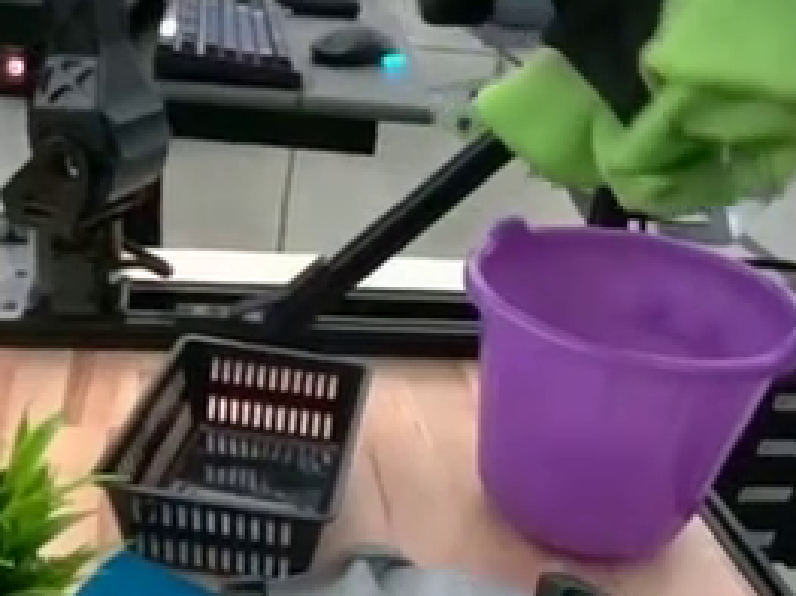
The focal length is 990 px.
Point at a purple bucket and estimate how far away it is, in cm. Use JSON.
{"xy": [600, 406], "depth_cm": 43.0}
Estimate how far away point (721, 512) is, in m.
0.55
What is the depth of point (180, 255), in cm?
77.0
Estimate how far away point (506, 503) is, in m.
0.51
